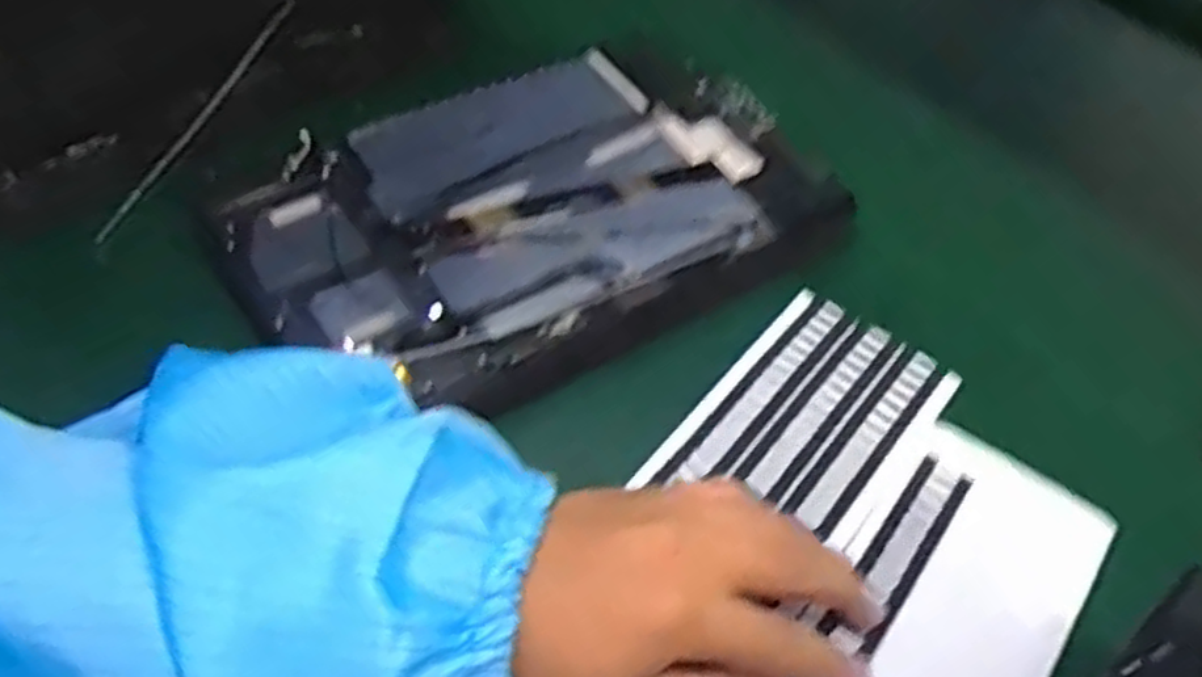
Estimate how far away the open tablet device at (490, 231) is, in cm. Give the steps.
Edges: (259, 338), (749, 94)
Physical span ≈ 23.4 cm
Span in the image = √((749 - 259)² + (338 - 94)²) = 547 px
Focal length ≈ 960 px
Depth = focal length × physical span / span in the image = 960 × 23.4 / 547 = 41.1 cm
